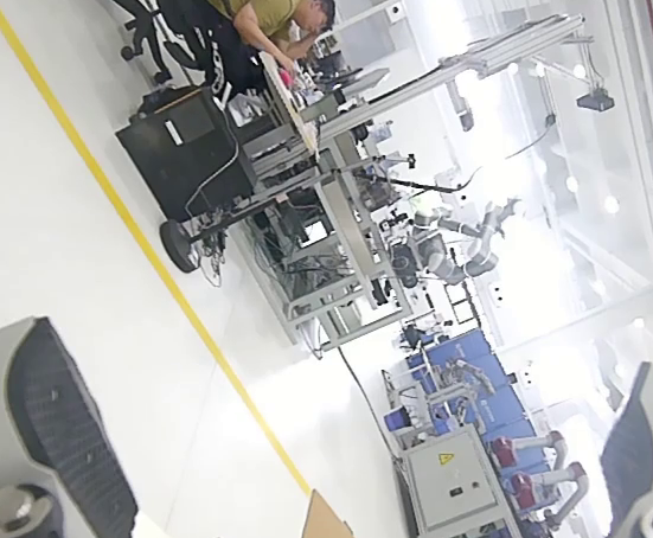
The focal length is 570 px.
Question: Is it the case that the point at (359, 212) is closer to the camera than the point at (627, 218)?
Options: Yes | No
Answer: Yes

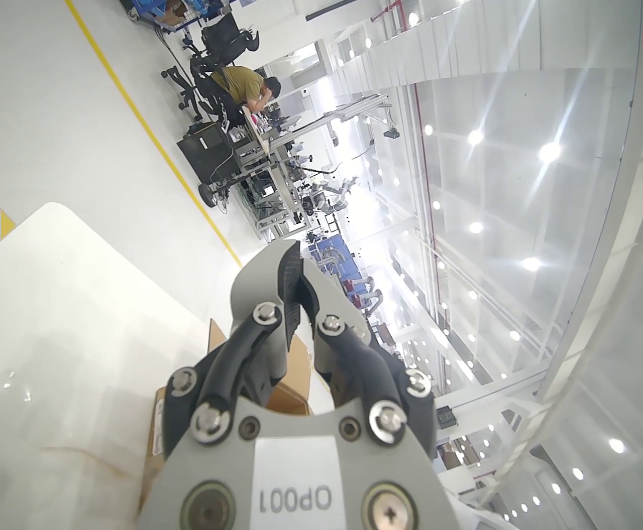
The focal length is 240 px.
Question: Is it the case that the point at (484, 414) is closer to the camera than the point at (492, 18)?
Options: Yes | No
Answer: No

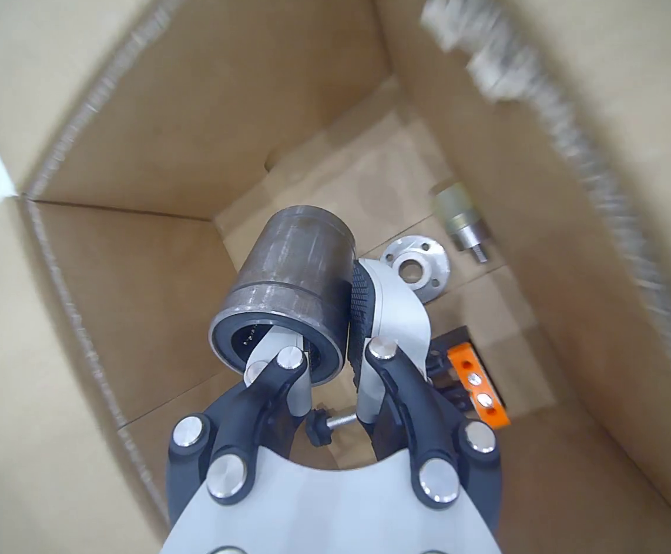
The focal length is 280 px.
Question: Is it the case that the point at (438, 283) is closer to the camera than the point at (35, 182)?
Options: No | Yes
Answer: No

